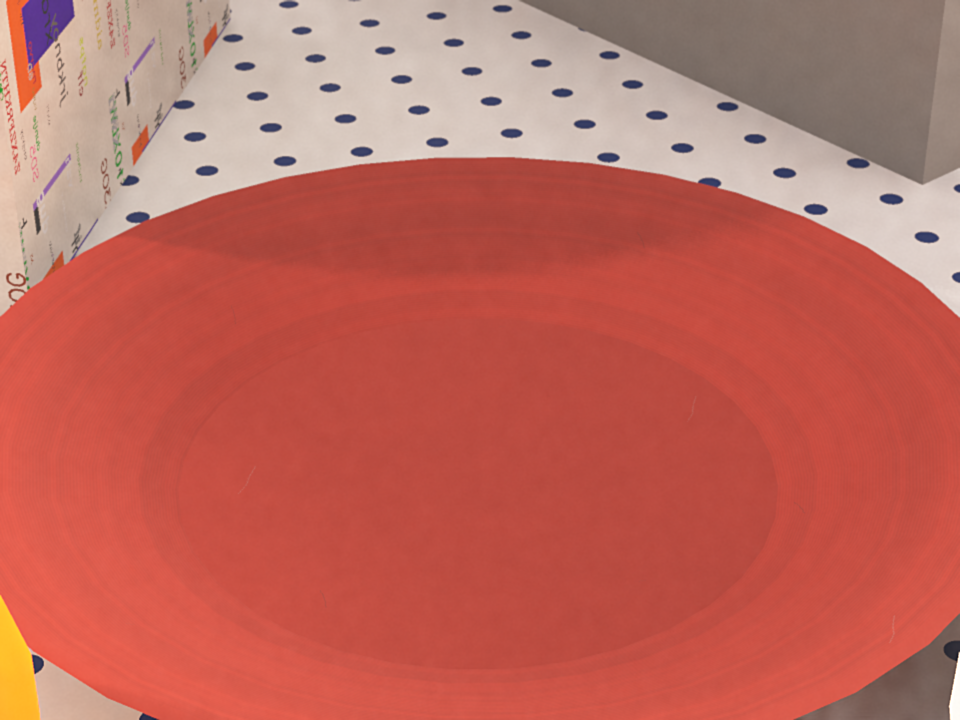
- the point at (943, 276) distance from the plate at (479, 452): 11.9 cm.
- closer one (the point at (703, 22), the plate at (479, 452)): The plate at (479, 452).
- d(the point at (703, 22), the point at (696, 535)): 19.0 cm.
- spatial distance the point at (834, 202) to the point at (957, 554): 15.1 cm.
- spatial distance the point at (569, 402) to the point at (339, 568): 6.4 cm.
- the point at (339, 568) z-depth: 34.7 cm.
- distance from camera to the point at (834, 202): 46.4 cm.
